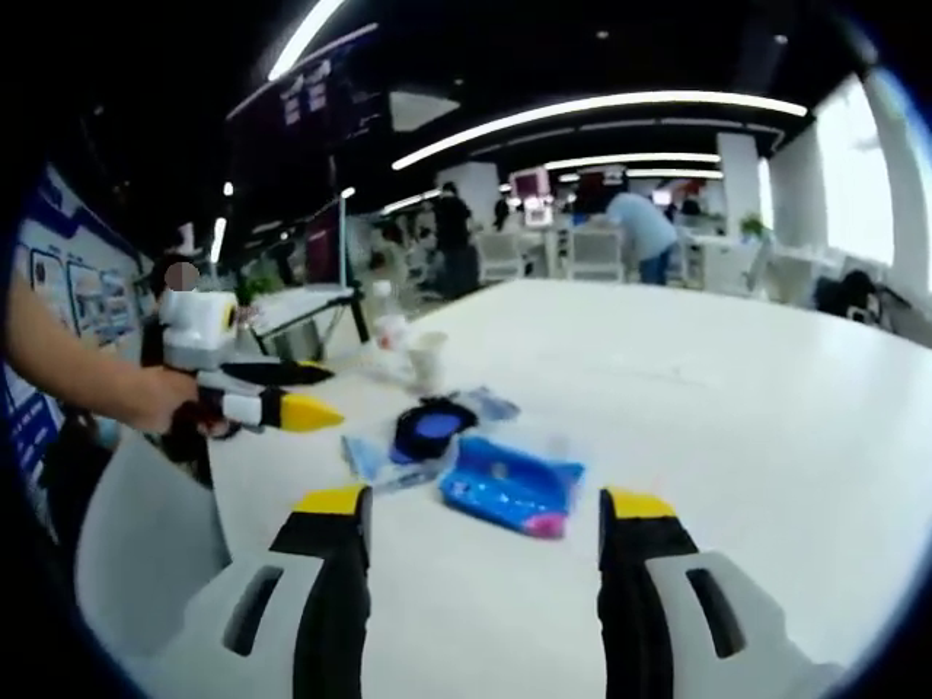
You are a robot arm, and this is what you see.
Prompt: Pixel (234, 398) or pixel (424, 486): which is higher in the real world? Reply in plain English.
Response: The one that's higher is pixel (234, 398).

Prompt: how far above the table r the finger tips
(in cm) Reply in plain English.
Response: The tool tip's height over the table is 14.1 cm.

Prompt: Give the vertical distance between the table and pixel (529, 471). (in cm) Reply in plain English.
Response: Measured up from the table, pixel (529, 471) is at 2.7 cm.

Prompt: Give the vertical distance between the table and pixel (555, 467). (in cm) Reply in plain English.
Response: Relative to the table, the height of pixel (555, 467) is 3.4 cm.

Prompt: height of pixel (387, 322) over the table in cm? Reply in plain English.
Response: Measured up from the table, pixel (387, 322) is at 11.1 cm.

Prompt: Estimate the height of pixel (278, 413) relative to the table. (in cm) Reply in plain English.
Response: Measured up from the table, pixel (278, 413) is at 14.7 cm.

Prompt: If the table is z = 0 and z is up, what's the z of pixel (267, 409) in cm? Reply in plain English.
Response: Pixel (267, 409) is 15.2 cm above the table.

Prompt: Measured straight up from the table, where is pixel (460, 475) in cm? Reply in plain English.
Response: Pixel (460, 475) is 2.0 cm above the table.

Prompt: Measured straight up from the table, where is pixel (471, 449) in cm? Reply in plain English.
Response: Relative to the table, the height of pixel (471, 449) is 4.3 cm.

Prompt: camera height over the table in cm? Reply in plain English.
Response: The camera is 24.5 cm above the table.

